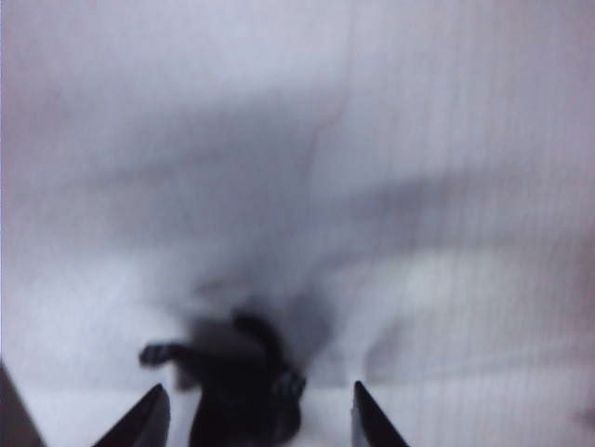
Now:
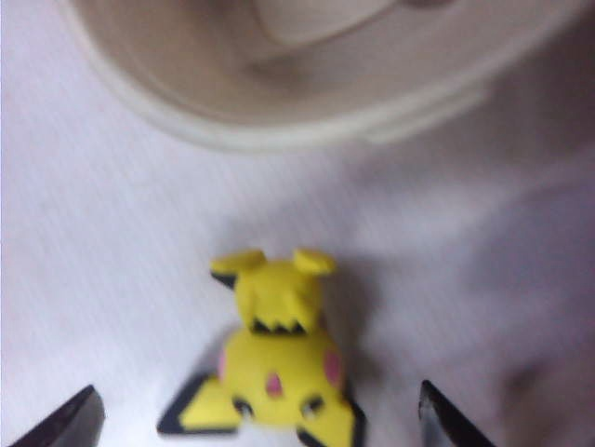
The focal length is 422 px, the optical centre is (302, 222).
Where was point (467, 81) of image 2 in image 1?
out of view
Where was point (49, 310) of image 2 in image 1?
out of view
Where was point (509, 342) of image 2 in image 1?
out of view
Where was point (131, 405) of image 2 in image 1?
out of view
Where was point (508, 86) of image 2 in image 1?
out of view
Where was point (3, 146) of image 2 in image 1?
out of view
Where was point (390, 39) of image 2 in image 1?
out of view
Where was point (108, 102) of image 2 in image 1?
out of view
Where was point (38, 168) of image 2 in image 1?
out of view
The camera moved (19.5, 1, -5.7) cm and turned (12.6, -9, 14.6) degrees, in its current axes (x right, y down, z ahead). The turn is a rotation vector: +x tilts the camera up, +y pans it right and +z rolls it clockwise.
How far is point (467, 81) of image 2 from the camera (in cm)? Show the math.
Match in image 1: out of view, so can't triangulate
Estimated depth ≈ 7.7 cm
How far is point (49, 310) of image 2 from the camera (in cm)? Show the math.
Match in image 1: out of view, so can't triangulate
Estimated depth ≈ 14.1 cm
